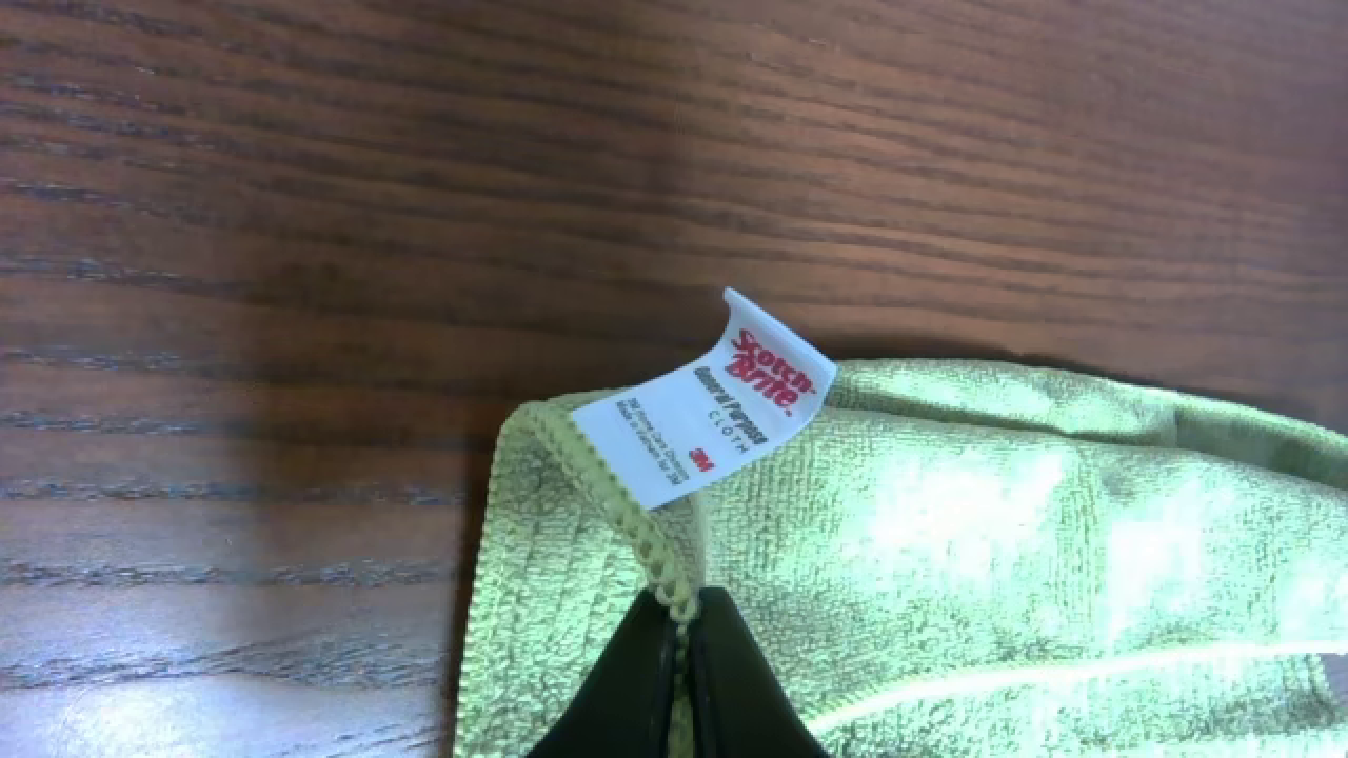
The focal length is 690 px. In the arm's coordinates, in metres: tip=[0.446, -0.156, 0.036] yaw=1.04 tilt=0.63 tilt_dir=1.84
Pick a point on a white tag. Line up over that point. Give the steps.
White tag: pixel (685, 428)
Spot straight below the gripper: (582, 553)
Offset right in the image ≈ 0.018 m
Offset up in the image ≈ 0.023 m
Image right, in the arm's axes = (cos(yaw), sin(yaw)) = (cos(1.04), sin(1.04)) = (0.506, 0.862)
Image up, in the arm's axes = (-sin(yaw), cos(yaw)) = (-0.862, 0.506)
Move = offset right · image right + offset up · image up = 0.018 · (0.506, 0.862) + 0.023 · (-0.862, 0.506) = (-0.011, 0.027) m
Goal = tip + move = (0.446, -0.156) + (-0.011, 0.027) = (0.435, -0.129) m
Length of the move = √((-0.011)² + 0.027²) = 0.029 m
Lined up already (within 0.02 m)? 0.029 ≥ 0.02, so no
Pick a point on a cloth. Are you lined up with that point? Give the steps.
Cloth: pixel (1026, 559)
Spot straight below the gripper: (582, 553)
Offset right in the image ≈ 0.118 m
Offset up in the image ≈ -0.014 m
Image right, in the arm's axes = (cos(yaw), sin(yaw)) = (cos(1.04), sin(1.04)) = (0.506, 0.862)
Image up, in the arm's axes = (-sin(yaw), cos(yaw)) = (-0.862, 0.506)
Move = offset right · image right + offset up · image up = 0.118 · (0.506, 0.862) + (-0.014) · (-0.862, 0.506) = (0.072, 0.095) m
Goal = tip + move = (0.446, -0.156) + (0.072, 0.095) = (0.518, -0.061) m
Length of the move = √(0.072² + 0.095²) = 0.119 m
Lined up (within 0.02 m)? 0.119 ≥ 0.02, so no
